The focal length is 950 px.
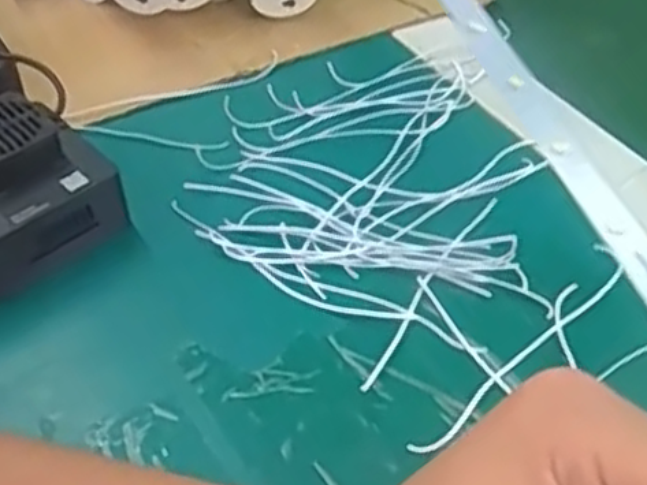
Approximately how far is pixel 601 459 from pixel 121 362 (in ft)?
0.752

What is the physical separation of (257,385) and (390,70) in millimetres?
214

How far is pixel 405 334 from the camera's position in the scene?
0.374m

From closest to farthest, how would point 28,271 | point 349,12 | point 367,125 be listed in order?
point 28,271 → point 367,125 → point 349,12

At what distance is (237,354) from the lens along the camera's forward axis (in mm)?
370

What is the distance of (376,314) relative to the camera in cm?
38.2

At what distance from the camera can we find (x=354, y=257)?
1.323ft

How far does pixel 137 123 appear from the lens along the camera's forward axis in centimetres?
48.0

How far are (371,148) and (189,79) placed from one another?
0.110m

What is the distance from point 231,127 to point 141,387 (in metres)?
0.152

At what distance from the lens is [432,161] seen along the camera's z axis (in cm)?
44.5

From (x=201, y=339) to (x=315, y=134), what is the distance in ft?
0.446

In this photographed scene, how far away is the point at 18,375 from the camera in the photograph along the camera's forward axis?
0.375 meters

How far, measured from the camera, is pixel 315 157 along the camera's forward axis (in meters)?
0.455

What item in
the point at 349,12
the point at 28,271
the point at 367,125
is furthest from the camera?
the point at 349,12

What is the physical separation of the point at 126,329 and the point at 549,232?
7.15 inches

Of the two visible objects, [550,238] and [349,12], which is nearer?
[550,238]

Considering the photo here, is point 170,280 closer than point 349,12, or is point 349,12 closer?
point 170,280

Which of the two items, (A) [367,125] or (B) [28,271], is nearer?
(B) [28,271]

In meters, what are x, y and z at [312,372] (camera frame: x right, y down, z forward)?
(-0.004, 0.050, 0.366)

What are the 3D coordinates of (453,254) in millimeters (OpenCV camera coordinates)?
(54, 5, 401)

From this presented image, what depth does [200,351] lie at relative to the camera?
37.1cm

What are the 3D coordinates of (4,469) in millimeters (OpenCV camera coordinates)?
(-87, 62, 258)
